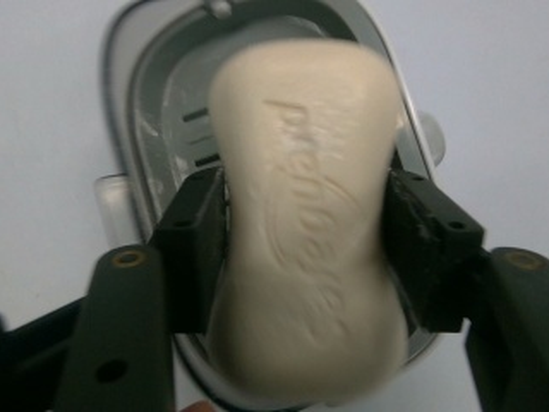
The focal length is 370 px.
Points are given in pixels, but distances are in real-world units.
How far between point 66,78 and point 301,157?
0.125 meters

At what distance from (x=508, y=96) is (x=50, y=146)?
19.4 cm

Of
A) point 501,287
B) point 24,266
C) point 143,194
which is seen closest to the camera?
point 501,287

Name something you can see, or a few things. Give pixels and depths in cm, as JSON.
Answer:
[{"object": "oval grey soap dish", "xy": [141, 110], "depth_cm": 11.5}]

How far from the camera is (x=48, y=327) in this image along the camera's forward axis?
0.217ft

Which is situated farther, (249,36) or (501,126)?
(501,126)

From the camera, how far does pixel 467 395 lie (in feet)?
0.495

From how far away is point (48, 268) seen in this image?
14.5 centimetres

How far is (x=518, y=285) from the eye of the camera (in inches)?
2.43

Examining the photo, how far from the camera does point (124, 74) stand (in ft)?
0.362

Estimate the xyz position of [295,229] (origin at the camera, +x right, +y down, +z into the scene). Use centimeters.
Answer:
(0.4, 0.5, 7.7)

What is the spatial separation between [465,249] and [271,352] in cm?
4.3

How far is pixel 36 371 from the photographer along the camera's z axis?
0.062 m

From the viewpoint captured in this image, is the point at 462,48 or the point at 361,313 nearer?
the point at 361,313

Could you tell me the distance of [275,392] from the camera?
7.6 centimetres

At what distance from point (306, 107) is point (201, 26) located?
0.189ft

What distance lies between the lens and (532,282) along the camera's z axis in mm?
63

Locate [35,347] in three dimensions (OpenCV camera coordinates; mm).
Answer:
(-41, 24, 64)
